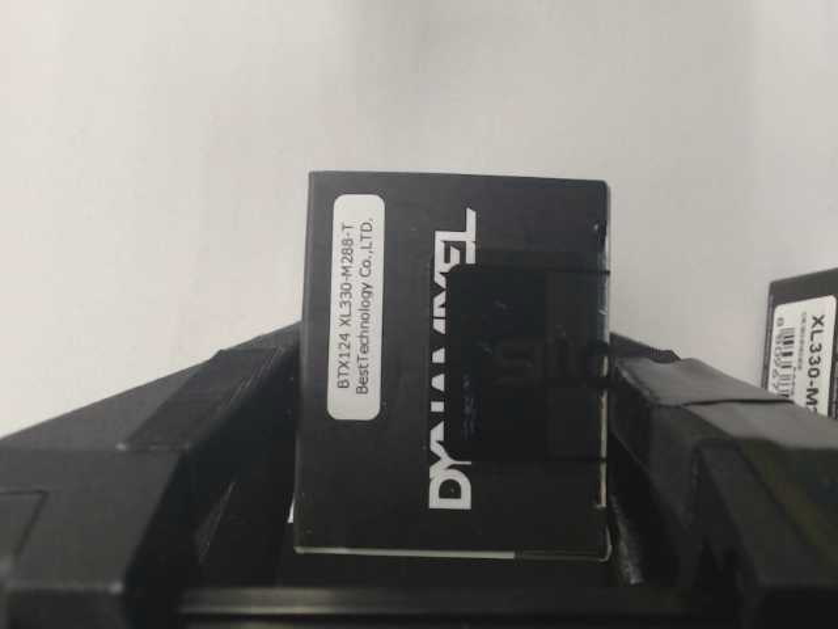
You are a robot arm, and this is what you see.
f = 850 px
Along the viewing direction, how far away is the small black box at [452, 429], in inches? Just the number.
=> 5.0
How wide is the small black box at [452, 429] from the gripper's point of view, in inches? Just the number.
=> 1.8
